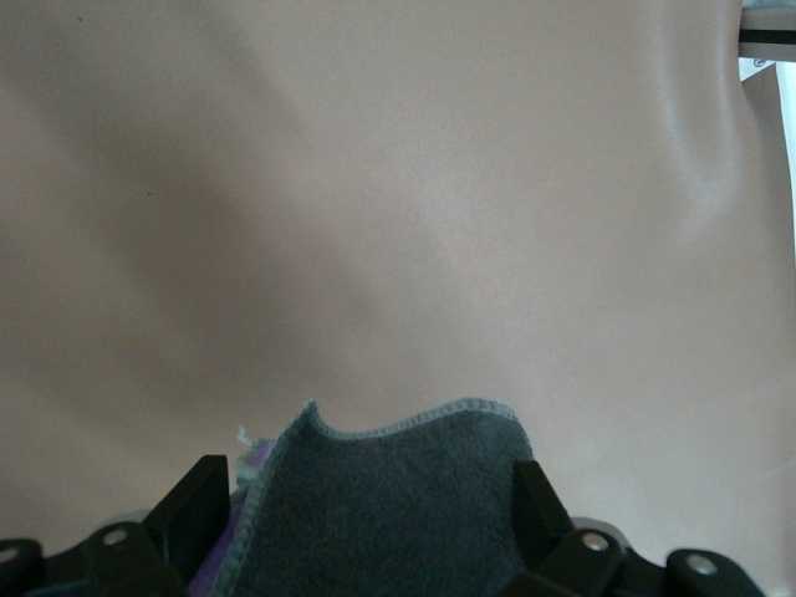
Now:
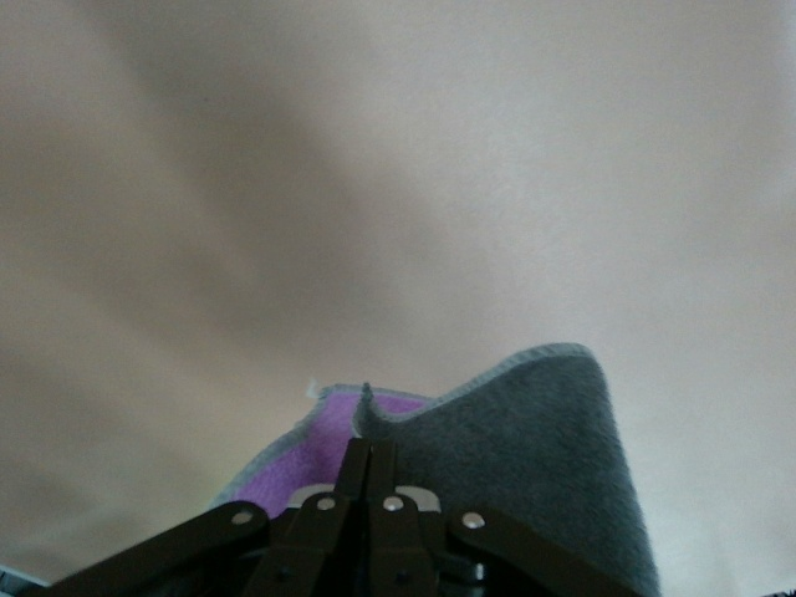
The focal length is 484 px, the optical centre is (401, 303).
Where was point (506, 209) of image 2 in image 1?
[443, 274]
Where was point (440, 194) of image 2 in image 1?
[380, 265]
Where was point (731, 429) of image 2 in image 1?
[677, 459]
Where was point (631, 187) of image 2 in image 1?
[553, 246]
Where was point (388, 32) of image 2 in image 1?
[319, 127]
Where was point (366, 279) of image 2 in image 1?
[316, 348]
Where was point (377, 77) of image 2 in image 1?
[312, 166]
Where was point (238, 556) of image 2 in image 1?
on the gripper
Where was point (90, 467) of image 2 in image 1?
hidden
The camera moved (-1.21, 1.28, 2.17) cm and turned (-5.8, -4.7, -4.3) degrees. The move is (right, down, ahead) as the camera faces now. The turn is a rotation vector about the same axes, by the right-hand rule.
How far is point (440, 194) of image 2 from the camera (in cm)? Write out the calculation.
Same point in image 1: (380, 265)
Lens distortion: small
With the camera's turn undone = (380, 265) rotated by (5.8, 4.7, 4.3) degrees = (425, 215)
Disparity in y = 215 - 194 = 21 px
Pixels from centre = 215 - 303 = -88 px
Depth = (focal length × move down - pixels from centre × move ahead) / disparity = (484 × 1.28 - (-88) × 2.17) / 21 = (619.52 - (-190.96)) / 21 = 810.48 / 21 = 38.6 cm
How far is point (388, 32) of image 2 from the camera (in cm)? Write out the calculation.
Same point in image 1: (319, 127)
Lens distortion: small
With the camera's turn undone = (319, 127) rotated by (5.8, 4.7, 4.3) degrees = (372, 67)
Disparity in y = 67 - 32 = 35 px
Pixels from centre = 67 - 303 = -236 px
Depth = (focal length × move down - pixels from centre × move ahead) / disparity = (484 × 1.28 - (-236) × 2.17) / 35 = (619.52 - (-512.12)) / 35 = 1131.64 / 35 = 32.3 cm
